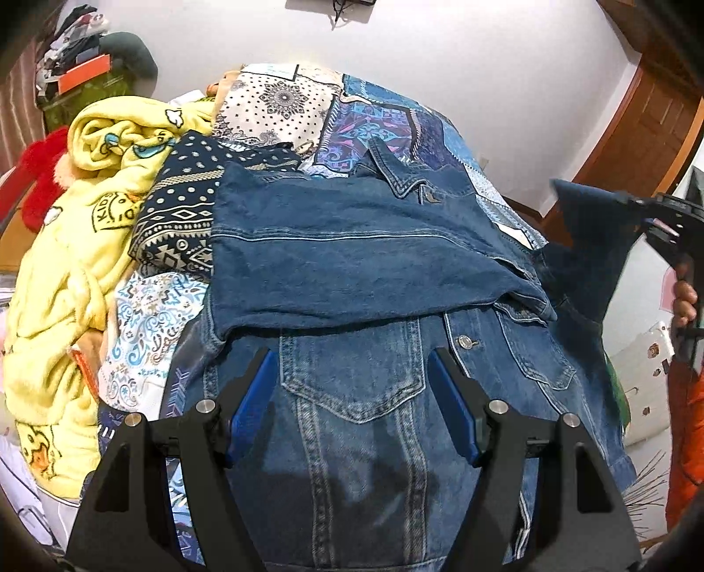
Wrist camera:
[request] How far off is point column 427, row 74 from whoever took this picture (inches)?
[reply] 43.0
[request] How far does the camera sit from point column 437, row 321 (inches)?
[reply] 9.3
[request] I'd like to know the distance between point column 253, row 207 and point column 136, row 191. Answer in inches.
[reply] 7.5
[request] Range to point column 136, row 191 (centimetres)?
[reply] 26.2
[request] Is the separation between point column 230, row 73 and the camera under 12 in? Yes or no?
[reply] No
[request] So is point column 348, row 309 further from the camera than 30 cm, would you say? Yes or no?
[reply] No
